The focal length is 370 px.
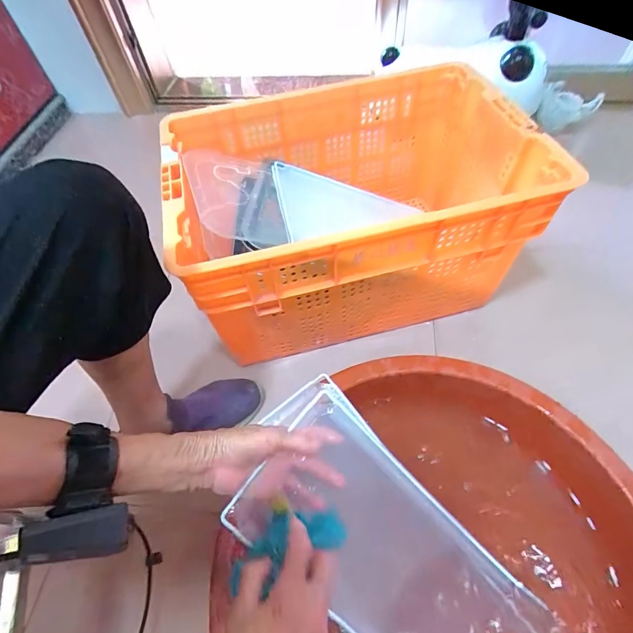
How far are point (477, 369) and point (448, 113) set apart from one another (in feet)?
1.709

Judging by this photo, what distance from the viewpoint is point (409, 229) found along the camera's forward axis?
49.7cm

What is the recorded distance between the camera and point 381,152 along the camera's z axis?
82.6 centimetres

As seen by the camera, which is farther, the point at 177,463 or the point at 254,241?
the point at 254,241

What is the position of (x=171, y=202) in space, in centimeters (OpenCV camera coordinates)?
(-20.8, -16.4, 53.3)

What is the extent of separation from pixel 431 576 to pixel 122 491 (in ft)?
1.292

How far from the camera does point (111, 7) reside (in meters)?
1.075

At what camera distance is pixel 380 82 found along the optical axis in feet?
2.327

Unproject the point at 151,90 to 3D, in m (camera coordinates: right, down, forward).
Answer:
(-0.538, -0.735, 1.210)

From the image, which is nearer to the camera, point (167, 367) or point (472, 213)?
point (472, 213)

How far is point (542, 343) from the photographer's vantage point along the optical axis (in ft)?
2.713

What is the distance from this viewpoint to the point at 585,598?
0.454 meters

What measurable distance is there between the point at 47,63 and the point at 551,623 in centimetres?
175.6

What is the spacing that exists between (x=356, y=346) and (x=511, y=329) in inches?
14.58

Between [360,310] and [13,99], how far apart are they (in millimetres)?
1202

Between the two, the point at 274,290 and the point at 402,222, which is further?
the point at 274,290

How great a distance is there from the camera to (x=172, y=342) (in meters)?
0.732

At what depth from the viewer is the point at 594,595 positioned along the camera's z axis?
1.480 ft

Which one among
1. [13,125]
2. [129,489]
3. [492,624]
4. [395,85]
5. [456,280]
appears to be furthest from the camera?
[13,125]

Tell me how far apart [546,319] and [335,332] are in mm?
486

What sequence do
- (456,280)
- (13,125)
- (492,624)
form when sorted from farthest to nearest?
(13,125)
(456,280)
(492,624)

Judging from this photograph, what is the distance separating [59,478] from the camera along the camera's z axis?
0.281m

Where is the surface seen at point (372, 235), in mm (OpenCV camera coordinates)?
(72, -106, 484)
